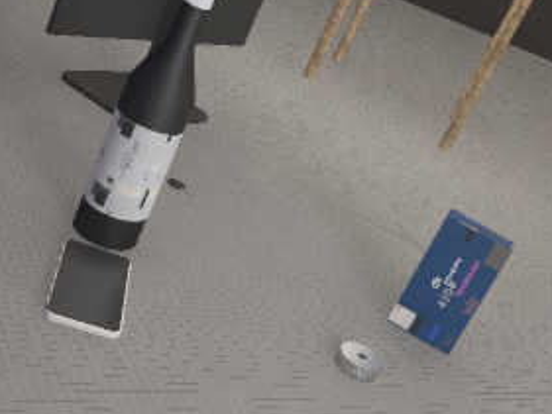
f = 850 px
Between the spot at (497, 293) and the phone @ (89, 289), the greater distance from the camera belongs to the spot at (497, 293).
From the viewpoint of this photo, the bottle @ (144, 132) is 35.7 inches away.
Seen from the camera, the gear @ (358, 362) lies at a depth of 36.9 inches.
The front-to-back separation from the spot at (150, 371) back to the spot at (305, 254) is 15.1 inches.
